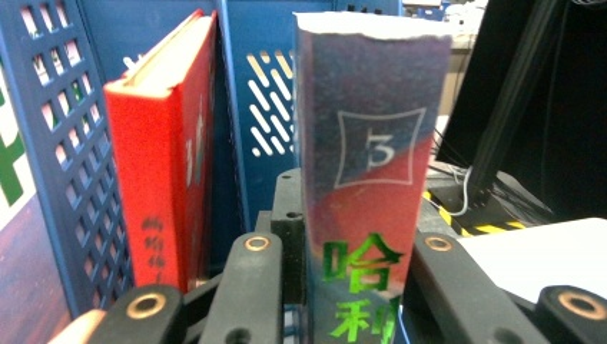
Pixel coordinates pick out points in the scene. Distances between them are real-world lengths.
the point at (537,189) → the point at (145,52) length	153.4 cm.
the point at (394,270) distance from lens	6.8 cm.
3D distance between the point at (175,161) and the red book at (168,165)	0.2 cm.
